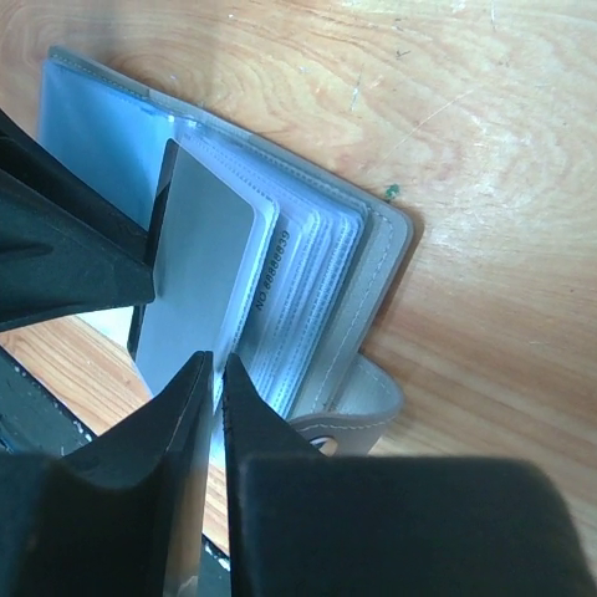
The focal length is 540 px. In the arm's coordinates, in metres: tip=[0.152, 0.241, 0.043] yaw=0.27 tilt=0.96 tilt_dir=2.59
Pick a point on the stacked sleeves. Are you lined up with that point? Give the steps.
Stacked sleeves: pixel (299, 287)
Spot straight below the gripper: (282, 342)
Offset right in the image: about 0.020 m
Offset up in the image: about 0.024 m
Image right, in the arm's axes = (cos(yaw), sin(yaw)) = (cos(0.27), sin(0.27)) = (0.964, 0.267)
Image up, in the arm's axes = (-sin(yaw), cos(yaw)) = (-0.267, 0.964)
Move = offset right * image right + offset up * image up = 0.020 * (0.964, 0.267) + 0.024 * (-0.267, 0.964) = (0.013, 0.028) m
Target = tip + move = (0.152, 0.241) + (0.013, 0.028) = (0.165, 0.269) m
Distance to move = sqrt(0.013^2 + 0.028^2) = 0.031 m
Lined up (within 0.02 m)? 0.031 >= 0.02, so no
